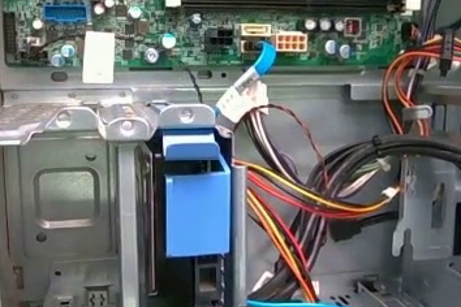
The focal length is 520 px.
How far does the blue latch at 199,202 extend at its longest?

3.9cm

To grasp the blue latch at 199,202, what opening width is needed?

2.1cm

What's the distance from my viewpoint to the blue latch at 199,202?

16.0cm

